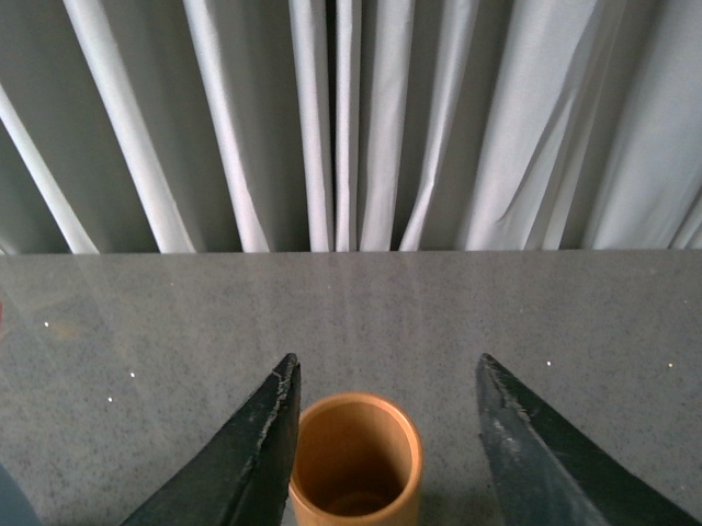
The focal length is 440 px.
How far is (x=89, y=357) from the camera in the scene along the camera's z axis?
0.490 meters

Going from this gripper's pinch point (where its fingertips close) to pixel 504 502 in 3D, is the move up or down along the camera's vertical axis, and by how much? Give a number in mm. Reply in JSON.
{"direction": "down", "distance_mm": 23}

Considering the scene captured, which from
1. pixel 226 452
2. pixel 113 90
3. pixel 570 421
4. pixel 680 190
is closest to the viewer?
pixel 226 452

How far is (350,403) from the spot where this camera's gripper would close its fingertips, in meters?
0.190

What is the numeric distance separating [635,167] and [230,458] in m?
0.637

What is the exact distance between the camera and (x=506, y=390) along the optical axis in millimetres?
84

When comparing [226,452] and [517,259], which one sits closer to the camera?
[226,452]

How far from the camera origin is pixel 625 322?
1.661ft

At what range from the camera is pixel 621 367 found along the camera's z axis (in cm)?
45.5

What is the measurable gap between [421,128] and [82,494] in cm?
51.1

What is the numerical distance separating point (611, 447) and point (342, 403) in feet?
0.880

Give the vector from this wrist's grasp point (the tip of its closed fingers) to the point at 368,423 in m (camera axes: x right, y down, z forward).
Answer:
(0.003, 0.080, 0.185)

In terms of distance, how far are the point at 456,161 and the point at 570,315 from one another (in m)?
0.239

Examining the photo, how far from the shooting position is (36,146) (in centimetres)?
54.5

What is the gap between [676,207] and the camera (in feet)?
1.864

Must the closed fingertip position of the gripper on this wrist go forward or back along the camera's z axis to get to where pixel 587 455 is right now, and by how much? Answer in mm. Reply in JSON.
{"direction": "back", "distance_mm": 33}

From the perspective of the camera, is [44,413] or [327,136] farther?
[327,136]

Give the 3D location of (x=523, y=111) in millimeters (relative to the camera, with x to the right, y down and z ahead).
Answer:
(198, -179, 497)

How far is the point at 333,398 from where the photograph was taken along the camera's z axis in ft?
0.911

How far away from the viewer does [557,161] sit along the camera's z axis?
1.758 ft

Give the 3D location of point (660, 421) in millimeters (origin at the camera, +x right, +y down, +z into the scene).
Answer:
(289, 143, 402)

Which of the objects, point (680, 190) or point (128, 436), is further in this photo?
point (680, 190)

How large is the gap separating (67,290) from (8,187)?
0.603ft

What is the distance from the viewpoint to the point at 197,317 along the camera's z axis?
0.539m

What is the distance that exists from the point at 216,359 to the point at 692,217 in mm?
642

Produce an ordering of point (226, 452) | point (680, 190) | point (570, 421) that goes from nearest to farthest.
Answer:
1. point (226, 452)
2. point (570, 421)
3. point (680, 190)

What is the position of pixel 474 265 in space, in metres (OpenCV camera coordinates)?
(0.171, -0.003, 0.605)
